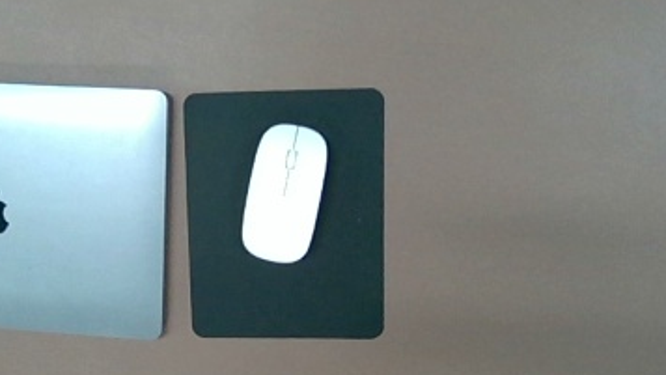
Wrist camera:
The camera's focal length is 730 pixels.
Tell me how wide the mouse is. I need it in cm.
5.7
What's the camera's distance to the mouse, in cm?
58.3
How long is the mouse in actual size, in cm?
11.3
